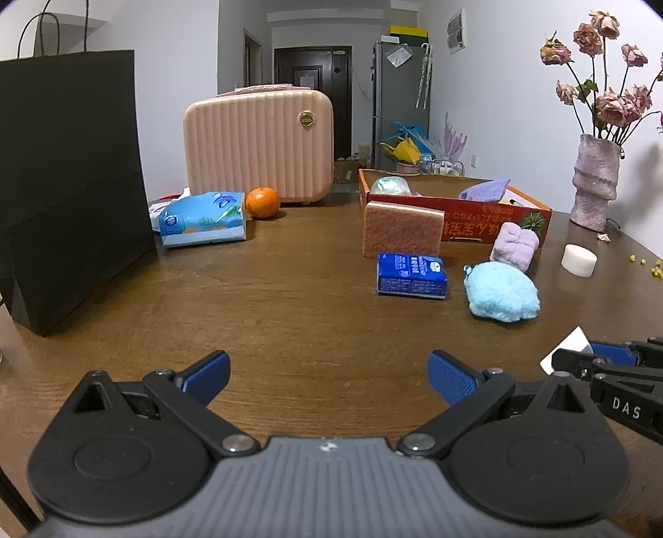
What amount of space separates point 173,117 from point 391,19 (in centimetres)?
278.0

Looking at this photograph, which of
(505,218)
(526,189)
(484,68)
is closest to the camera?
(505,218)

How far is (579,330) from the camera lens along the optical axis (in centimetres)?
17.2

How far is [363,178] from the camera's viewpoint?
20.62 inches

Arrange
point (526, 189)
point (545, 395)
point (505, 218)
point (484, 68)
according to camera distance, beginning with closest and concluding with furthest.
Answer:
1. point (545, 395)
2. point (505, 218)
3. point (526, 189)
4. point (484, 68)

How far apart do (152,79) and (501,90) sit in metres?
2.876

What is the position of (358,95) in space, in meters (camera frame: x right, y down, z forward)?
(0.423, -2.752, 4.126)

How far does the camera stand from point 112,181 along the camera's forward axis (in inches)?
12.95

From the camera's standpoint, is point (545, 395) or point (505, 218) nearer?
point (545, 395)

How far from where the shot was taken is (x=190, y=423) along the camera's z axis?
65mm

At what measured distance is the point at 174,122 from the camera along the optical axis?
2.361m

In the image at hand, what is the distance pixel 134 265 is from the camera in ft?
1.290

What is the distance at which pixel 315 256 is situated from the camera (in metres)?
0.409

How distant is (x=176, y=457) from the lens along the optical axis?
0.164 ft

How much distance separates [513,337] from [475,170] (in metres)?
1.865

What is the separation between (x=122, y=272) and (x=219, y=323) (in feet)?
0.728

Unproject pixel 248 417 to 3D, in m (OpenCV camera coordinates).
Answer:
(-0.055, 0.095, 0.190)

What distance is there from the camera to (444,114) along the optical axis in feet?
7.441

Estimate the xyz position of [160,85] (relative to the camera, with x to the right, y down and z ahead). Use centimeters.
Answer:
(-158.3, -178.9, 217.1)

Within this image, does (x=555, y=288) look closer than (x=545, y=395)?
No

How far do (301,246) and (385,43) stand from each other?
3.009 m

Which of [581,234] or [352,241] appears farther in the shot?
[581,234]

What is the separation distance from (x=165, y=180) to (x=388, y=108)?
2304 mm
